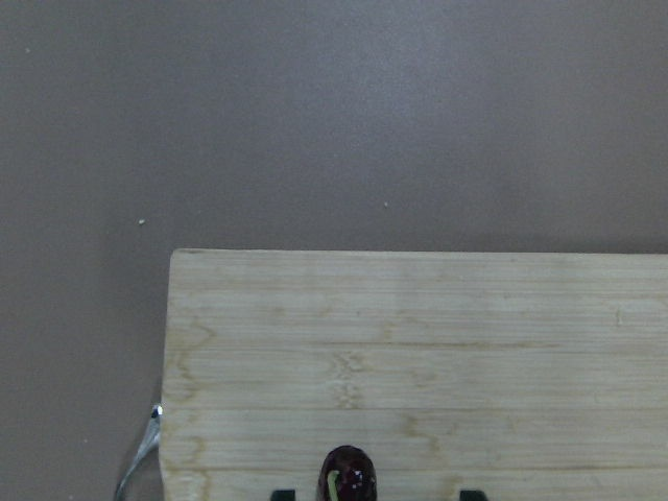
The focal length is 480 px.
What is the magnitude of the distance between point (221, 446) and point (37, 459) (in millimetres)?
81

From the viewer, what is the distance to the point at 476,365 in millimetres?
195

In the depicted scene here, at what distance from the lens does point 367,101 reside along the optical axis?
233 millimetres

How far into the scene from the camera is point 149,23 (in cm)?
23.5

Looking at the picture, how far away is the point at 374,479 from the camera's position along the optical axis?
0.562 ft

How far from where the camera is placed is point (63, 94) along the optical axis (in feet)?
0.743

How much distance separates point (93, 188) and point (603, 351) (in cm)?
23.2

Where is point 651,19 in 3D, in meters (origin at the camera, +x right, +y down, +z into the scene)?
(0.164, -0.119, 0.249)

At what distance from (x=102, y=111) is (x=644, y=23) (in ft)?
0.902

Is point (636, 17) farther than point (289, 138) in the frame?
Yes

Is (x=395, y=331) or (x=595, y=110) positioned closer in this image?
(x=395, y=331)

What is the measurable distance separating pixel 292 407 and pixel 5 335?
12.8 cm

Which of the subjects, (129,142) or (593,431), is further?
(129,142)

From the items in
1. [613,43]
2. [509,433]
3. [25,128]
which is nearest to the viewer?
[509,433]

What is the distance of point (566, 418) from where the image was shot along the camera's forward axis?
193 millimetres

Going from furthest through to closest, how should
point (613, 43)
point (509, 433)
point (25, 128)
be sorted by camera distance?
point (613, 43)
point (25, 128)
point (509, 433)

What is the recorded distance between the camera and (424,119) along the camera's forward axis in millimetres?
233

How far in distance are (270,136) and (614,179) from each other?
0.166m

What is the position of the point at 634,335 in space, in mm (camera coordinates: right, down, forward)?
(124, 36, 200)

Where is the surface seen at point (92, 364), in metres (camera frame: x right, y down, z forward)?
(-0.103, 0.049, 0.205)

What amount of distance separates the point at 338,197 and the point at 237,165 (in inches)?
1.94

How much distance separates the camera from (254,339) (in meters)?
0.193

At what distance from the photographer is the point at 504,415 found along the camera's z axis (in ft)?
0.631
